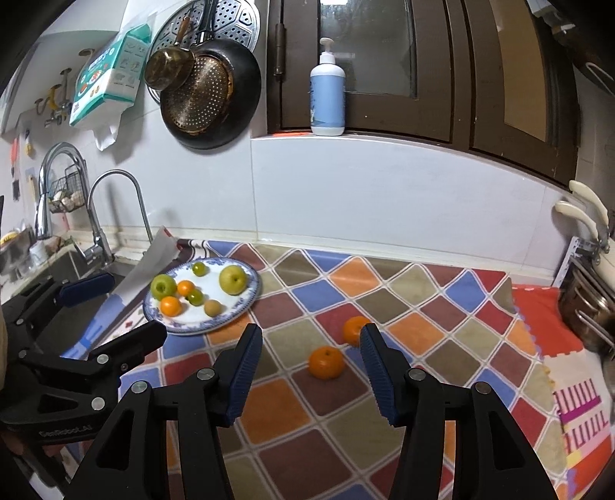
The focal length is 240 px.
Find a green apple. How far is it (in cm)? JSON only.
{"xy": [233, 278], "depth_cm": 37.1}
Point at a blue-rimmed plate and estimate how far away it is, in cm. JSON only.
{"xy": [193, 322], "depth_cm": 32.7}
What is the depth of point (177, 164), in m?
0.425
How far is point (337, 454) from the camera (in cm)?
17.8
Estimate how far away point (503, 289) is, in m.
0.358
